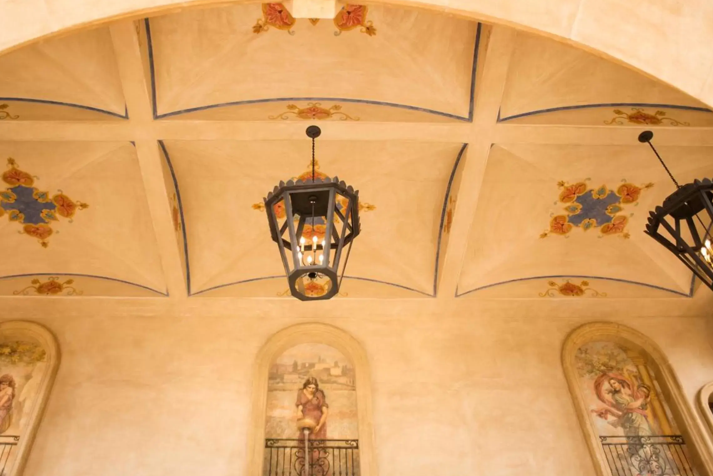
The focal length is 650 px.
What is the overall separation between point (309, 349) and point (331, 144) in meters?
2.79

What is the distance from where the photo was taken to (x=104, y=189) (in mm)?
7861

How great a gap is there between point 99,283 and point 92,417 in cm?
182

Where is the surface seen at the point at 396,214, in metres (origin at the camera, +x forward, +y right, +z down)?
(8.54, 0.52, -0.31)

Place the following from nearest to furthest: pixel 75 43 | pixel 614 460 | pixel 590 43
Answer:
pixel 590 43 → pixel 75 43 → pixel 614 460

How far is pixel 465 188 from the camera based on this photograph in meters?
7.83

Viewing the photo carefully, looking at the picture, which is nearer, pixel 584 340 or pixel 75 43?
pixel 75 43

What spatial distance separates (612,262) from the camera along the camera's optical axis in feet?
29.0

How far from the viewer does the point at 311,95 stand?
7.10 m

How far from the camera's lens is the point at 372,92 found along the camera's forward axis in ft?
23.2

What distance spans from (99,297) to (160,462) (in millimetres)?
2465

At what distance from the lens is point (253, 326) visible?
8606mm

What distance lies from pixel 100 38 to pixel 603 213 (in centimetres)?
627

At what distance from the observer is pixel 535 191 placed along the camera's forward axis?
8.19m

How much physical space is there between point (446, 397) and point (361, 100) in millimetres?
3690

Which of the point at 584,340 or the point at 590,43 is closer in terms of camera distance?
the point at 590,43

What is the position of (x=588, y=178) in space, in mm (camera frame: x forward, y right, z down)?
(8082, 2791, -716)

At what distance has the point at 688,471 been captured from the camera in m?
7.60

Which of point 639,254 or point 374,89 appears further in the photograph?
point 639,254

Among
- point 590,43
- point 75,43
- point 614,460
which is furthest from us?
point 614,460

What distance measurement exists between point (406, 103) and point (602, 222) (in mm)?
3248

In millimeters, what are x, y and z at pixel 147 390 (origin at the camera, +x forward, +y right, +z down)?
(7833, -2544, 1853)

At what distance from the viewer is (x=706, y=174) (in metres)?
7.96
